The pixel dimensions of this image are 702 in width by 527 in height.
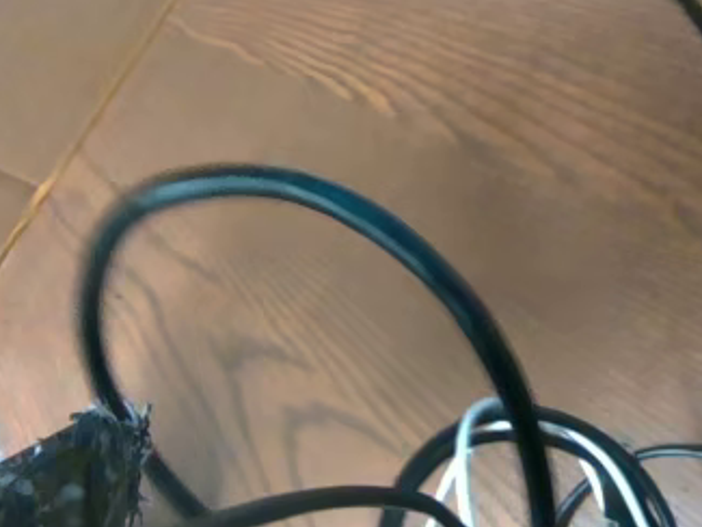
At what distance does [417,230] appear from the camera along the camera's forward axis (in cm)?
46.3

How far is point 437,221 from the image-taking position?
0.453 meters

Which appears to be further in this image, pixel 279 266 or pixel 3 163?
pixel 3 163

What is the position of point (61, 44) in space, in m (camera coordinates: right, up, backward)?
(-0.337, 0.261, -0.875)

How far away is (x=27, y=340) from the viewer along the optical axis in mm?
801

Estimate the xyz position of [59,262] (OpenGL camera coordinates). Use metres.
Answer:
(-0.313, 0.003, -0.827)

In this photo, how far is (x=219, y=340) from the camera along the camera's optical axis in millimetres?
569

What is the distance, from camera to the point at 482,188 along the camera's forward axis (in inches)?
17.18

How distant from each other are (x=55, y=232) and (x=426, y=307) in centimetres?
58.4

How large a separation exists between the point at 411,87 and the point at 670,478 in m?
0.334

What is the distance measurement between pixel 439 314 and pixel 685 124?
7.04 inches

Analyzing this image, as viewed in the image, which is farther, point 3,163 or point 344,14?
point 3,163

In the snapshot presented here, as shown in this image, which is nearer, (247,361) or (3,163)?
(247,361)

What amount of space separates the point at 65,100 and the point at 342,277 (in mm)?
567

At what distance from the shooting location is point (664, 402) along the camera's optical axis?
1.020 feet

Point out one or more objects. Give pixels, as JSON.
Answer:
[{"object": "cables", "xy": [504, 355]}]

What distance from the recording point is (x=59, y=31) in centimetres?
86.7

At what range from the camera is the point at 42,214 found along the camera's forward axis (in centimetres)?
91.5
